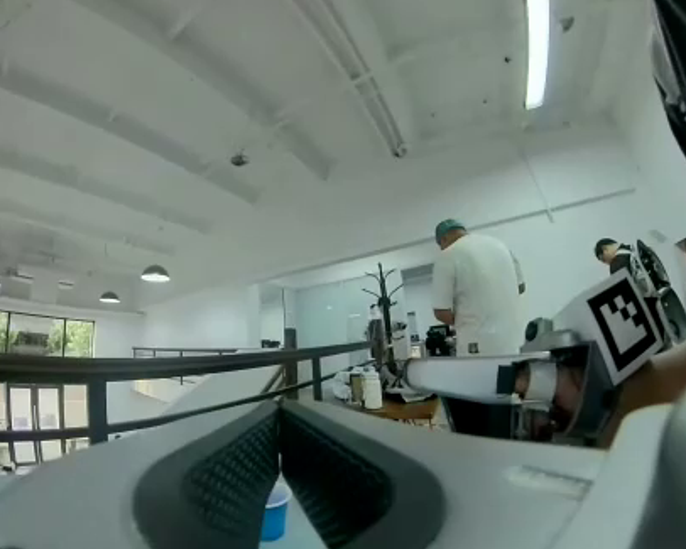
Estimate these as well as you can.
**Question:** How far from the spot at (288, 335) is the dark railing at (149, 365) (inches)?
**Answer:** 132.5 inches

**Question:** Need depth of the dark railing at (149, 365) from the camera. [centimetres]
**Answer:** 68.9 centimetres

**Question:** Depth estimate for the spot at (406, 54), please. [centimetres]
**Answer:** 210.8 centimetres

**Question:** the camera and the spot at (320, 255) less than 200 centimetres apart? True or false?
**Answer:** false

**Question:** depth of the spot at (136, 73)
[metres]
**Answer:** 1.723 metres

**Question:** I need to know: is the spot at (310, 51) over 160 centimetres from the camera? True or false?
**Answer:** true

